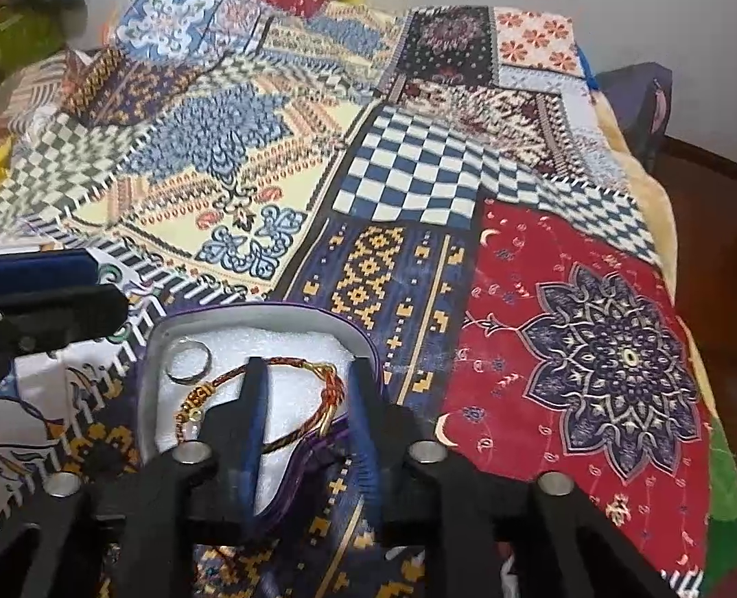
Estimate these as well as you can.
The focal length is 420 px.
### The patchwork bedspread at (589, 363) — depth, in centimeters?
roughly 18.0 cm

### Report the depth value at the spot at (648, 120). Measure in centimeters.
roughly 95.7 cm

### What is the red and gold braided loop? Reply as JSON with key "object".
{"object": "bracelet"}

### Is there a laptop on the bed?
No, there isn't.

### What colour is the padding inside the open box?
The padding is white.

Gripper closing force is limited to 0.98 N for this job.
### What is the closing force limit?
0.98 N

